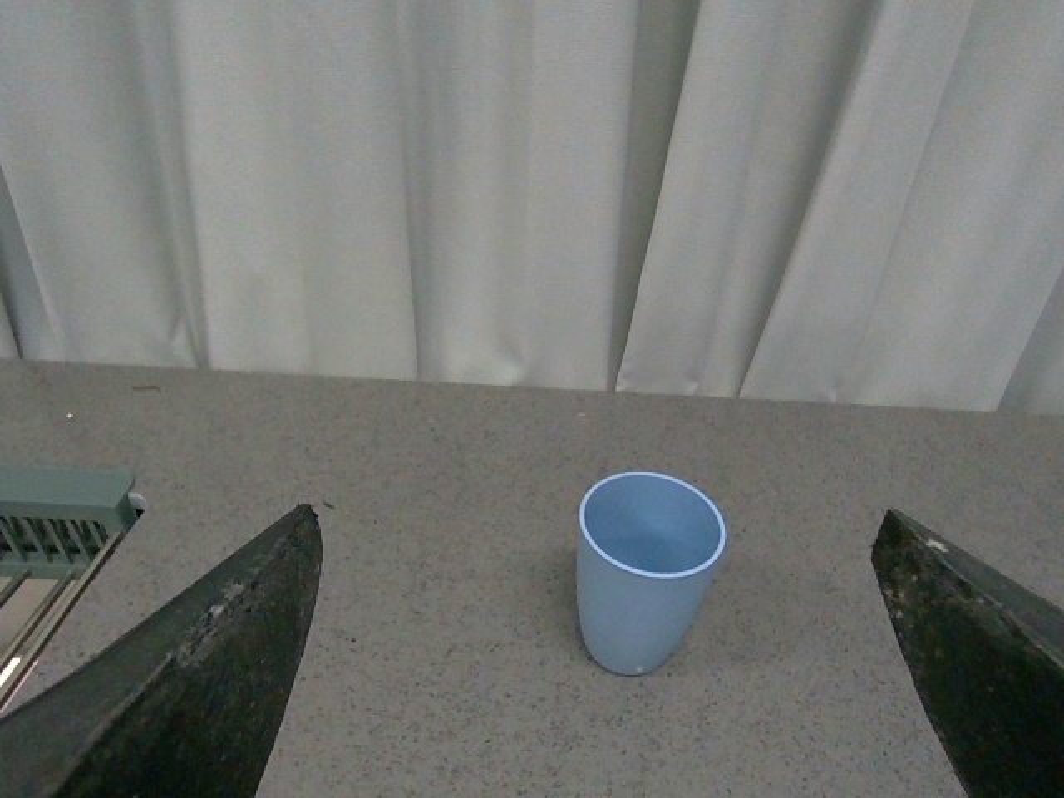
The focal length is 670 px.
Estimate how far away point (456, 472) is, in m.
0.542
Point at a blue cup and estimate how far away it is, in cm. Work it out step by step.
Position in the image: (652, 531)
Endpoints: (651, 472), (651, 669)
Span in pixels = 669 - 472 = 197 px
Real span: about 11.3 cm
Depth = focal length * real span / span in pixels = 670 * 11.3 / 197 = 38.4 cm
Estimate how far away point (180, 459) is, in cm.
53.9
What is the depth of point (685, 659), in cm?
40.7
